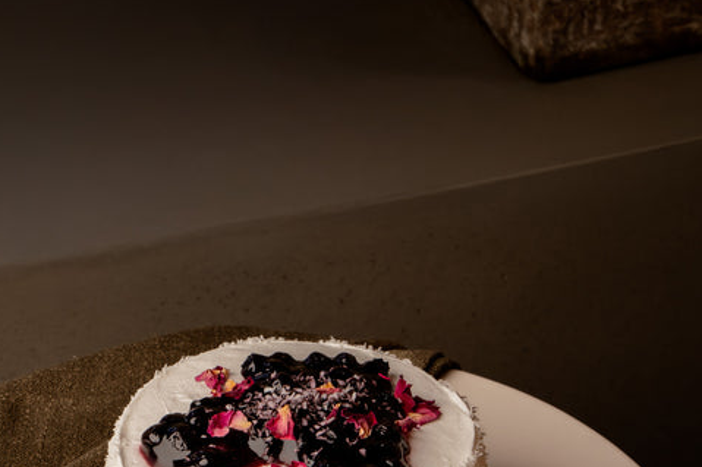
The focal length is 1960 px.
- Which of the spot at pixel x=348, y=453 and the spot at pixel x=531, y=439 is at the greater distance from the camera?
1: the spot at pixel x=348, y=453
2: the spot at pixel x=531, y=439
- 2
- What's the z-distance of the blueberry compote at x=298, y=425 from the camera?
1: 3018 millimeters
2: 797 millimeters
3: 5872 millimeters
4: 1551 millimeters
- 2
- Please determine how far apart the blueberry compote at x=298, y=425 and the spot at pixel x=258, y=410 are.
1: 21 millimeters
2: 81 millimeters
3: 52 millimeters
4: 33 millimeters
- 1
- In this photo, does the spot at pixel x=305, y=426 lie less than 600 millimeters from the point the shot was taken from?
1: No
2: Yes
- 1
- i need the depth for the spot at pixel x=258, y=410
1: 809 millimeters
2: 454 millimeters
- 1
